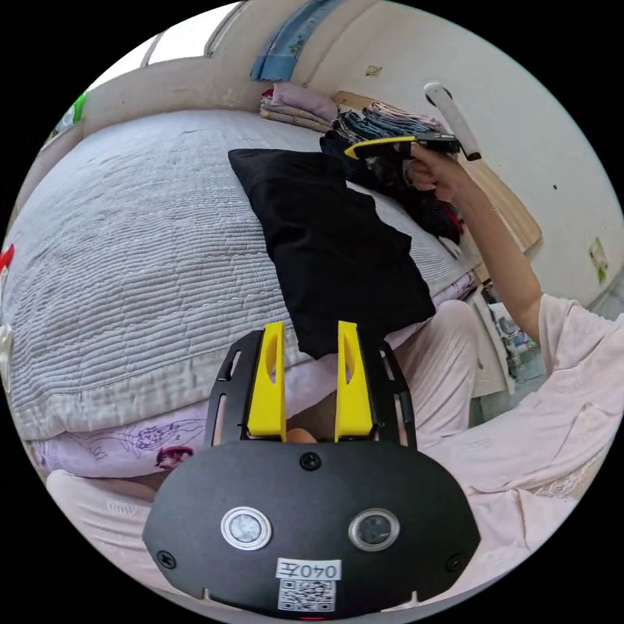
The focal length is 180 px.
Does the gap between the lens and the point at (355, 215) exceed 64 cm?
Nope.

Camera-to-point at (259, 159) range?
30.5 cm.

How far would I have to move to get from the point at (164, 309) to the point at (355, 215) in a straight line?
33.8 cm.

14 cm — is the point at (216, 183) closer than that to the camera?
Nope.

